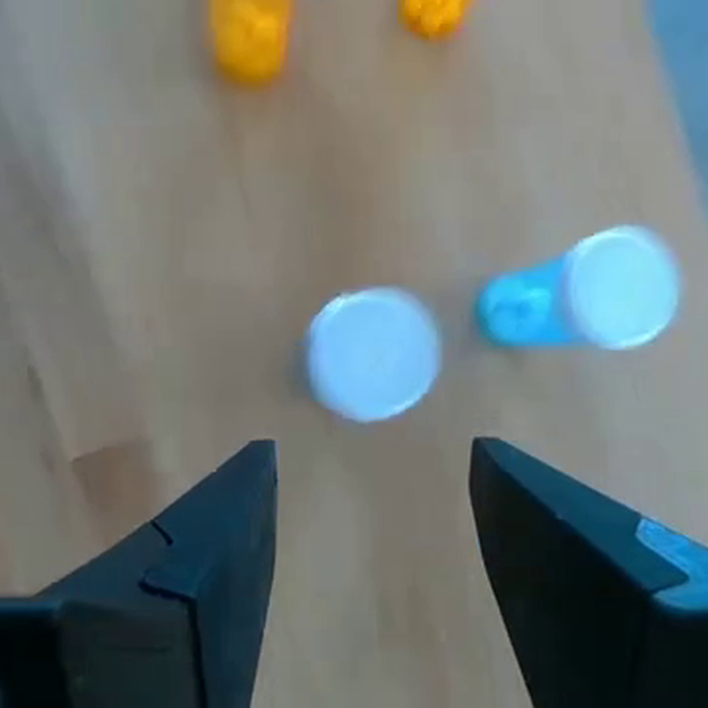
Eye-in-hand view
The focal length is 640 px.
Which way should the blue bottle at 577,297 slide to get closer to the centre of the photo, right or left?
Answer:
Left
With x increasing toward the image's left edge, which of the blue bottle at 577,297 or the white-capped bottle at 374,354 has the larger x?
Answer:
The white-capped bottle
